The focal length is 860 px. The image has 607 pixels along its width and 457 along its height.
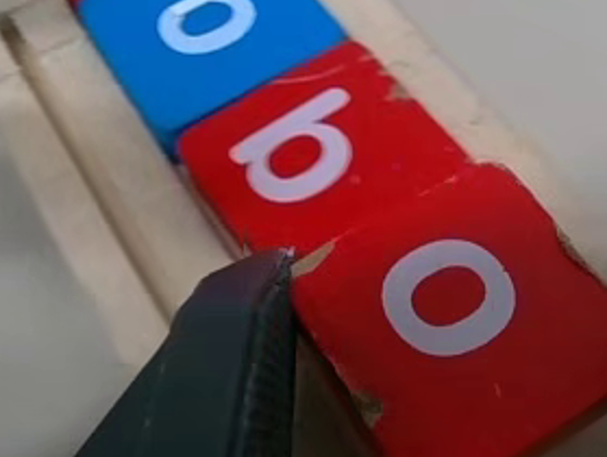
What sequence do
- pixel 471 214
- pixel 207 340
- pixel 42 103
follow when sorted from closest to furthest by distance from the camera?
pixel 207 340
pixel 471 214
pixel 42 103

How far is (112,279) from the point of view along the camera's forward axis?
0.119m

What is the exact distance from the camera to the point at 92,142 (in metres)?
0.129

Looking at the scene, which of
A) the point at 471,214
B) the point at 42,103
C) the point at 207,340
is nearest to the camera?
the point at 207,340

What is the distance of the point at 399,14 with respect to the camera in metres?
0.136

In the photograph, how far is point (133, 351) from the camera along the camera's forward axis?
0.114 metres

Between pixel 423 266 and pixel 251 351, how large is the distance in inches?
1.18

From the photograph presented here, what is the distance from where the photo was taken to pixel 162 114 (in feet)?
0.400

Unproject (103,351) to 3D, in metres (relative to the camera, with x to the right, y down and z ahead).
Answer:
(-0.026, 0.016, 0.115)

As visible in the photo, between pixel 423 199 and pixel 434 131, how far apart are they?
0.011 meters

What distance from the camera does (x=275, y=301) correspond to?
0.093 m

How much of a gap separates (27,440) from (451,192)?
61 millimetres

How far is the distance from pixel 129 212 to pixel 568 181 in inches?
2.42

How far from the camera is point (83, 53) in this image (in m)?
0.136

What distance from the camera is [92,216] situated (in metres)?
0.123

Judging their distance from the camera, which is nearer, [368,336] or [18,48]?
[368,336]

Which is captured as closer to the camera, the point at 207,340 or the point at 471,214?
the point at 207,340

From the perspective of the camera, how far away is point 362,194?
4.33 inches

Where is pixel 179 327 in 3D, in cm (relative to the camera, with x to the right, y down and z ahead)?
(-1.2, 0.9, 8.3)

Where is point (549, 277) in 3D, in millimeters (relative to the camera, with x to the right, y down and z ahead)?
(29, 6, 98)

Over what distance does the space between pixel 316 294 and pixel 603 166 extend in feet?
0.153

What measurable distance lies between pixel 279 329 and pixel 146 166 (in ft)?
0.138
